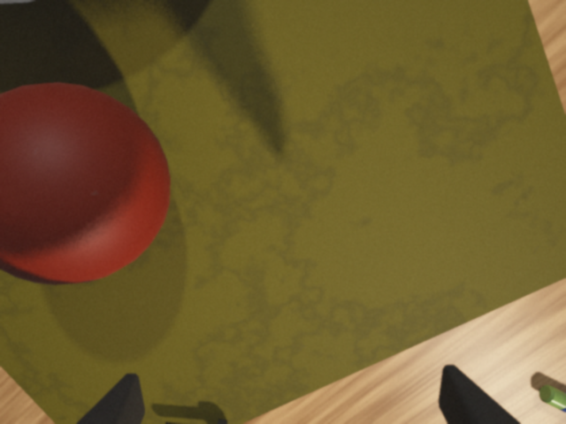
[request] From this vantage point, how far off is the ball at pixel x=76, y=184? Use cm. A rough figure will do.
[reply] Around 10 cm.
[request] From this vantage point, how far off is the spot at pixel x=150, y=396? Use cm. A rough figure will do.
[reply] Around 19 cm.
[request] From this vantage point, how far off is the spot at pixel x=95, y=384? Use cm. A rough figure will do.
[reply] Around 19 cm.
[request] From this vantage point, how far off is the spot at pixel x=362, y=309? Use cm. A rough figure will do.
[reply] Around 18 cm.
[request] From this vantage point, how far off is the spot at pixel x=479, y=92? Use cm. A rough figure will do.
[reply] Around 15 cm.
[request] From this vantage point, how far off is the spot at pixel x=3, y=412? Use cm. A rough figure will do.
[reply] Around 19 cm.
